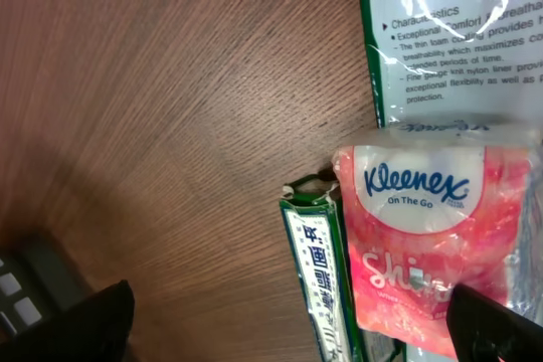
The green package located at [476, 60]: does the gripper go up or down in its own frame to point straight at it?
up
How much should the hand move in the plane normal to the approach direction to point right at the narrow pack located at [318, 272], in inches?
0.5 in right, 0.8 in down
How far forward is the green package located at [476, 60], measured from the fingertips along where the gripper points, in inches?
1.1 in
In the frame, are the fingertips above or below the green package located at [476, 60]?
below
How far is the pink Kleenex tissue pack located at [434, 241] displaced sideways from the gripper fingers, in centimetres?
4.1 cm right
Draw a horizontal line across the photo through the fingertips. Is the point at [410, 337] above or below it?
below
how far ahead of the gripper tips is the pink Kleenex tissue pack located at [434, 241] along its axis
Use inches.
0.2 in
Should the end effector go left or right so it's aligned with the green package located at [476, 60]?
right
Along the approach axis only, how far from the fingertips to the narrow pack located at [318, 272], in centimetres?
3.8 cm
